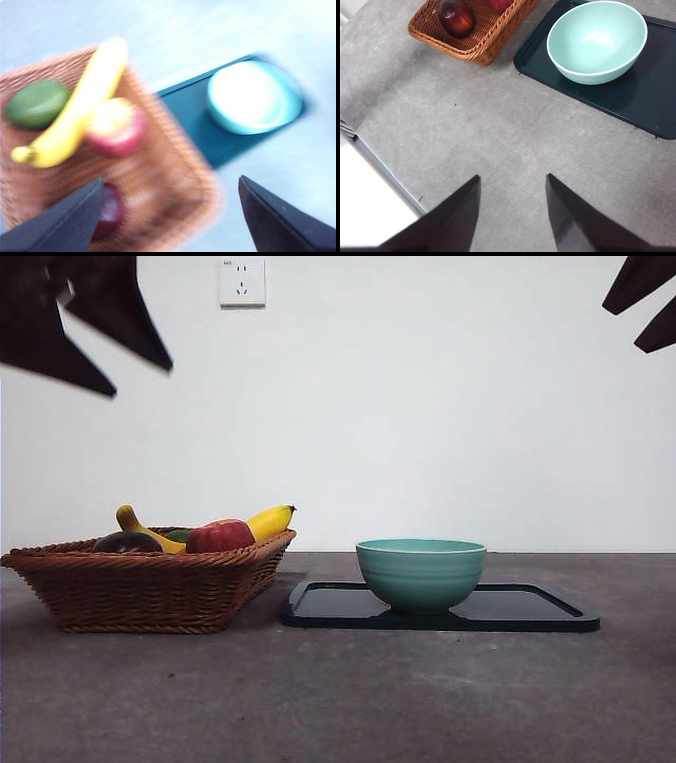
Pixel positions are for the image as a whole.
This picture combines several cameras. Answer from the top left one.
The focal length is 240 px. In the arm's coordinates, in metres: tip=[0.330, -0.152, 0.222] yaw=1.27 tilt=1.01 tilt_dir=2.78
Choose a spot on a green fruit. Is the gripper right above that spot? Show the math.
Green fruit: pixel (36, 103)
Spot straight below the gripper: (161, 242)
Gap right in the picture ≈ -0.161 m
Gap up in the picture ≈ 0.156 m
Picture right, in the arm's axes = (cos(yaw), sin(yaw)) = (cos(1.27), sin(1.27)) = (0.296, 0.955)
Picture up, in the arm's axes = (-sin(yaw), cos(yaw)) = (-0.955, 0.296)
Move = gap right × picture right + gap up × picture up = -0.161 × (0.296, 0.955) + 0.156 × (-0.955, 0.296) = (-0.197, -0.108) m
Goal = tip + move = (0.330, -0.152) + (-0.197, -0.108) = (0.133, -0.260) m
Length of the move = √((-0.197)² + (-0.108)²) = 0.225 m
Lined up (within 0.02 m)? 0.225 ≥ 0.02, so no
